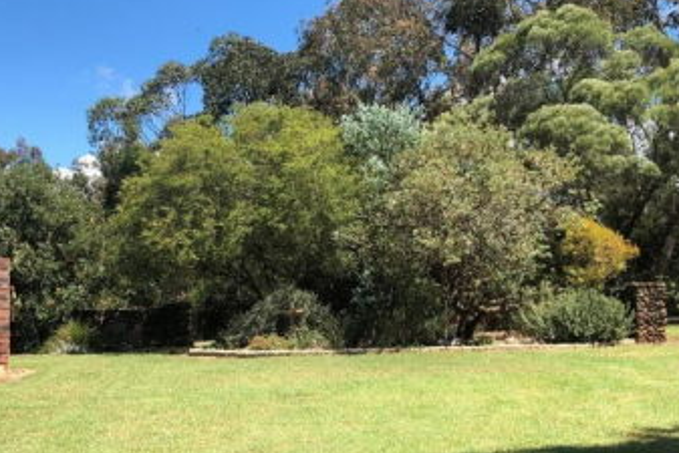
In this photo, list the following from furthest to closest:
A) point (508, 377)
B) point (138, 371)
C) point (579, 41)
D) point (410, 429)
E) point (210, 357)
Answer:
point (579, 41), point (210, 357), point (138, 371), point (508, 377), point (410, 429)

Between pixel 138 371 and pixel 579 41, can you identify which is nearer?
pixel 138 371

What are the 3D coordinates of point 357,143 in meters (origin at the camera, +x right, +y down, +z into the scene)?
(0.51, -2.33, 21.94)

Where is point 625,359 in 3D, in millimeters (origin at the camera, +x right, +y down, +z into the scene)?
(5182, 2412, 13962)

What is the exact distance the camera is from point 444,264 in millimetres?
17135

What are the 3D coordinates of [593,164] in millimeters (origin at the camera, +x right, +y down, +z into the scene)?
(7527, -1846, 22984)

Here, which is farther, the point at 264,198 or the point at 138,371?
the point at 264,198

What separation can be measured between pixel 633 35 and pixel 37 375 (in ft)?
73.6

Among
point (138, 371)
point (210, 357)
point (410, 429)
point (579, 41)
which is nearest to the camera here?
point (410, 429)

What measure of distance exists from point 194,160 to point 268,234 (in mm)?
2626

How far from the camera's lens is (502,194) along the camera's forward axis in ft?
55.5

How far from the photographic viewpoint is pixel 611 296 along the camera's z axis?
18.7 metres

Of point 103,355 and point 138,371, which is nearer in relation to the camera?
point 138,371

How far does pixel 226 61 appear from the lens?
122 ft

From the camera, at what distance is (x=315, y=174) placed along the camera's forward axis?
61.9 feet

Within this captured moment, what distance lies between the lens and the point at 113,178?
37425 millimetres

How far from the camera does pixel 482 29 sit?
34.4 m

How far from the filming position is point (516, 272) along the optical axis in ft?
57.1

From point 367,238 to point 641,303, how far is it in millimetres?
6450

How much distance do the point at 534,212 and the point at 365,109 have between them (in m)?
6.83

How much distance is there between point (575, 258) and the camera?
19464 mm

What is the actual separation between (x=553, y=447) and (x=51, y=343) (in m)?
16.8

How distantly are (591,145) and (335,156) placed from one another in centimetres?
807
